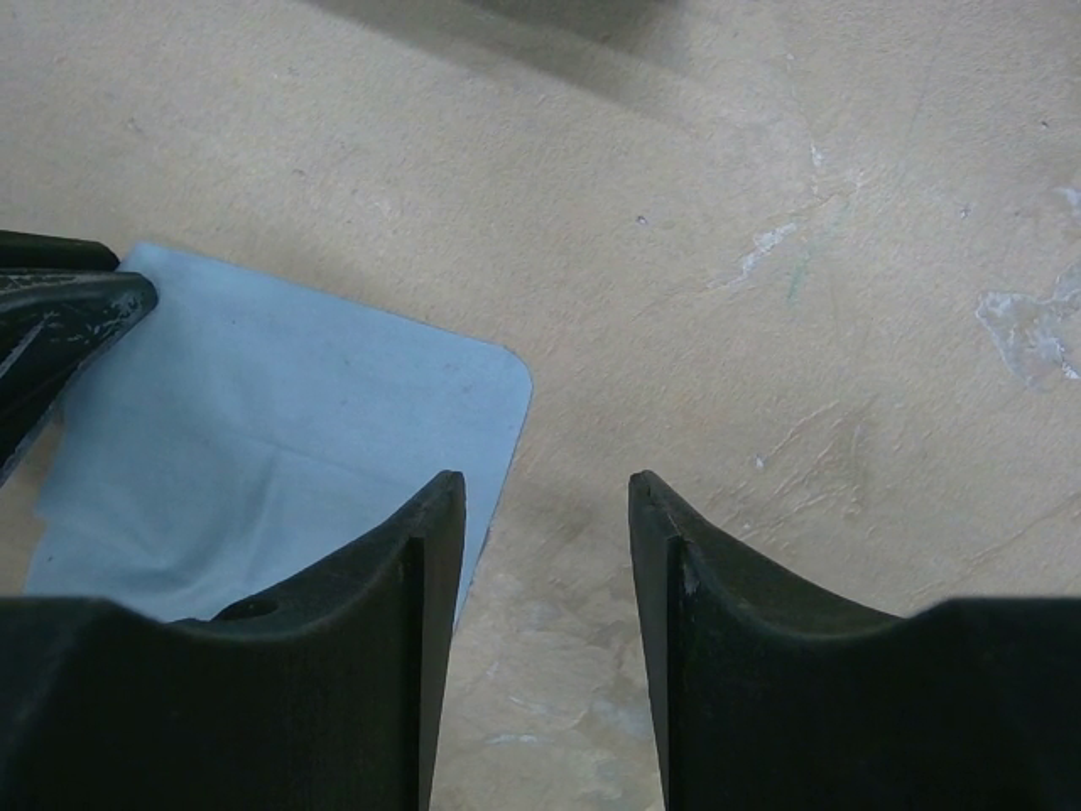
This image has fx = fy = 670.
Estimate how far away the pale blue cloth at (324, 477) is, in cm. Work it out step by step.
Physical span ≈ 13.6 cm
Edges: (65, 413), (490, 519)
Span in the image = √((490 - 65)² + (519 - 413)²) = 438 px
Depth = focal length · physical span / span in the image = 670 · 13.6 / 438 = 20.8 cm
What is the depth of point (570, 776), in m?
0.21
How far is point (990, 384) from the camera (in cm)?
19.5
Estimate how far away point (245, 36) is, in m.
0.19
